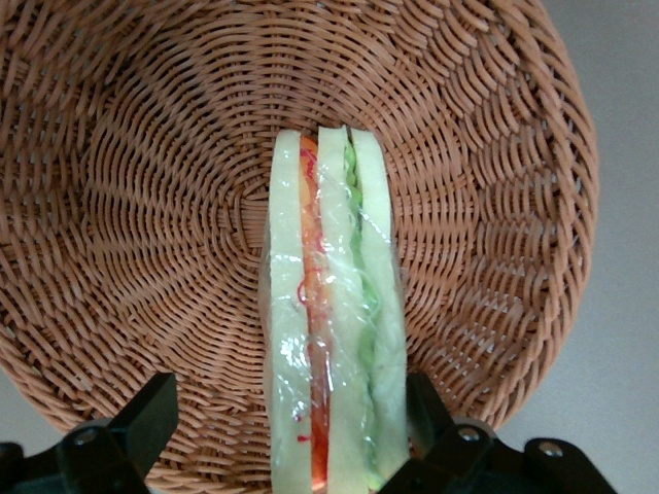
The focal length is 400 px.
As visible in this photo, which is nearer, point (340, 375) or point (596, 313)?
point (340, 375)

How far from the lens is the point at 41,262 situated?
21.1 centimetres

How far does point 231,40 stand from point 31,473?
7.43 inches

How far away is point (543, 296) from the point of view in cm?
17.6

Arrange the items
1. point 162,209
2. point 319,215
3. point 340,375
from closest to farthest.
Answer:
point 340,375
point 319,215
point 162,209

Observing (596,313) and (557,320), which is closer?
(557,320)

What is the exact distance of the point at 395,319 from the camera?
14.5cm

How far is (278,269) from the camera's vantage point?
146 millimetres

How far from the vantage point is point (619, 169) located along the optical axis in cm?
21.8

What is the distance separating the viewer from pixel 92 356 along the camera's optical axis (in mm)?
222

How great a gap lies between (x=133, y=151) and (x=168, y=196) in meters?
0.029

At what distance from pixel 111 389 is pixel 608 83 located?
1.029 feet

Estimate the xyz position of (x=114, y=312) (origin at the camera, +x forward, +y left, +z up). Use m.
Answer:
(0.236, 0.129, -0.036)

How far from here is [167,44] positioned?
198mm

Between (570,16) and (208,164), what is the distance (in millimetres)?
203

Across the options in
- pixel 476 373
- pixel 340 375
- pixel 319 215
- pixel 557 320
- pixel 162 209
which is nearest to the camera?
pixel 340 375

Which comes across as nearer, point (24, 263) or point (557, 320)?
point (557, 320)

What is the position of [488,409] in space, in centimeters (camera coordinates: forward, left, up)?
(18.4, -7.2, -7.3)

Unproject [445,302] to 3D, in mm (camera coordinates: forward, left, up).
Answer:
(222, -63, -28)

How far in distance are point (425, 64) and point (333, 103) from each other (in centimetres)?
4.9

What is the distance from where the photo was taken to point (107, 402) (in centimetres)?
21.4

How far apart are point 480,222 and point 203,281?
15.6 cm

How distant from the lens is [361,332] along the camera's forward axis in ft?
0.447
